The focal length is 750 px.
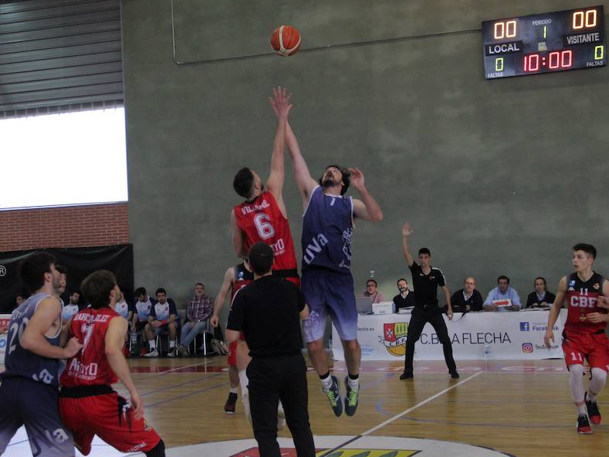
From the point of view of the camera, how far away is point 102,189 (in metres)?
18.3

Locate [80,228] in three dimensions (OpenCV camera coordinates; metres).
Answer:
(-5.40, 0.01, 18.19)

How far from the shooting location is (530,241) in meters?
15.3

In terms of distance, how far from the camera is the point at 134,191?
58.6ft

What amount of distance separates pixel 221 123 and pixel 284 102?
1133cm

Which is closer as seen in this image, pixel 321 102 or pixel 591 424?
pixel 591 424

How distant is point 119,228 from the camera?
708 inches

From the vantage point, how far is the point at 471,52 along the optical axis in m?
15.8

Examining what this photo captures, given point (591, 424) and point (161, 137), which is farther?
point (161, 137)

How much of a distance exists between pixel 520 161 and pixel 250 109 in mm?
6058

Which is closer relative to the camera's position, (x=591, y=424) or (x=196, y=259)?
(x=591, y=424)

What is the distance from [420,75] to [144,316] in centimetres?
796

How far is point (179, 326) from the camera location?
16.7 metres

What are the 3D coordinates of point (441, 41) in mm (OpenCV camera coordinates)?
(2912, -3968, 15969)

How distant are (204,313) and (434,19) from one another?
799 cm

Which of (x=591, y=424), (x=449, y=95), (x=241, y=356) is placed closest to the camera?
(x=241, y=356)

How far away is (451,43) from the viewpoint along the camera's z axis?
15.9 meters

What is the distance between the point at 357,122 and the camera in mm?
16418

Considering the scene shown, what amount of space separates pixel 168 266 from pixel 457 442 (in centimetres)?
1190

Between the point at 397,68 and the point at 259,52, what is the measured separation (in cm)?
318

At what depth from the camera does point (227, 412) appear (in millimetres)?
8746

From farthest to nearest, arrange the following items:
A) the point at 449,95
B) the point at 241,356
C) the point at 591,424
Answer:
the point at 449,95 → the point at 591,424 → the point at 241,356

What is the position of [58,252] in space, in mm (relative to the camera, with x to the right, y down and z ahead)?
(-5813, 560, 17844)
